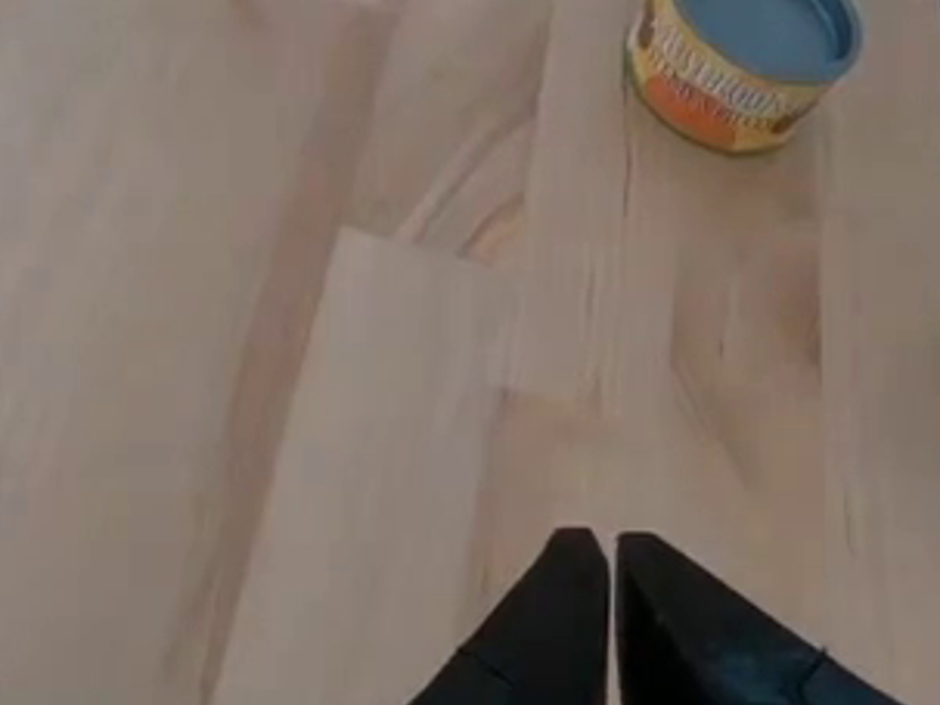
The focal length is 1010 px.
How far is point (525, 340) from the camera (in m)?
0.27
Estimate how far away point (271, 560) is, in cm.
22.1
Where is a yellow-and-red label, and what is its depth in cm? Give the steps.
Position in the image: (727, 107)
Edge pixels: (631, 34), (789, 132)
Size in the image = sqrt((789 - 631)^2 + (132 - 34)^2) = 186 px
True size ≈ 5.7 cm
Depth = focal length * true size / size in the image = 1010 * 5.7 / 186 = 31.0 cm
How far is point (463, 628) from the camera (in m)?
0.23
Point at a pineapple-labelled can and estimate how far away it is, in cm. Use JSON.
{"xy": [749, 26], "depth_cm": 29.9}
